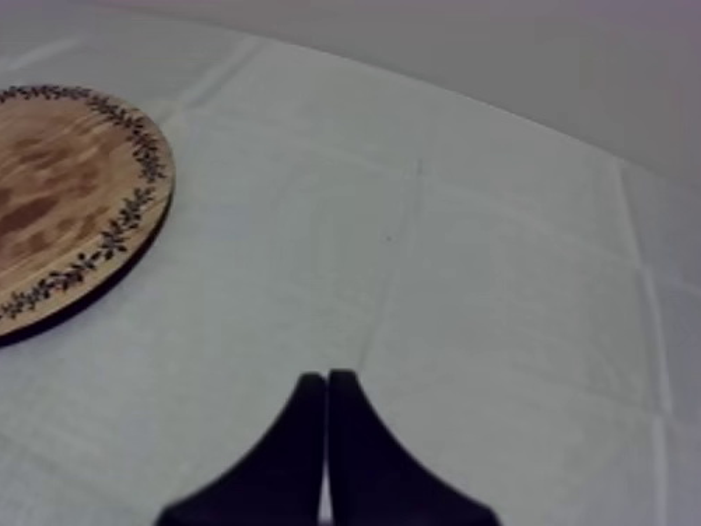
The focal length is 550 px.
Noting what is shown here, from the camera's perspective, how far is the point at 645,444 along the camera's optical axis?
31.5 centimetres

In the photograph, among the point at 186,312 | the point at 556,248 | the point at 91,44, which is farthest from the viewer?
the point at 91,44

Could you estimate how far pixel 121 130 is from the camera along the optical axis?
40.9 cm

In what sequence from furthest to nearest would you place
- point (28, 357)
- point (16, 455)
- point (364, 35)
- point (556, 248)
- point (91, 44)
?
point (364, 35) > point (91, 44) > point (556, 248) > point (28, 357) > point (16, 455)

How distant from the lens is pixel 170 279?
1.085 feet

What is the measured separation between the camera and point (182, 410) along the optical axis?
27.0 centimetres

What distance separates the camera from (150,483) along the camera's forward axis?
237mm

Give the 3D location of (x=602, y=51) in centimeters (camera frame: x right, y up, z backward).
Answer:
(29.0, 24.4, -54.5)

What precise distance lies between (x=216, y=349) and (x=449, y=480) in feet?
0.494

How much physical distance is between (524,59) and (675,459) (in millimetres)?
453

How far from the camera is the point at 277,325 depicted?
325mm

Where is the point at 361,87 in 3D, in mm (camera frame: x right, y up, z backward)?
(12, 189, -565)

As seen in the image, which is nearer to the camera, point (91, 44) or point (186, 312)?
point (186, 312)

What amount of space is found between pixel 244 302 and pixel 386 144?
9.20 inches

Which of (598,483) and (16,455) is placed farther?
(598,483)

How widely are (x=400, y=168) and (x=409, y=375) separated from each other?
21.4 centimetres

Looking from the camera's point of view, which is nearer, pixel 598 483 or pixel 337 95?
pixel 598 483

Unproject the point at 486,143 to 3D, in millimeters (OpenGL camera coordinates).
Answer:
(140, 123, -540)

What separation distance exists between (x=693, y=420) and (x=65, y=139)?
1.770 ft

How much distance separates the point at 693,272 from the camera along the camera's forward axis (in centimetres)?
46.9

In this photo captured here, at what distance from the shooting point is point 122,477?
236 mm

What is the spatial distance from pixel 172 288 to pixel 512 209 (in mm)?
300

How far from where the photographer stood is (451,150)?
0.512m
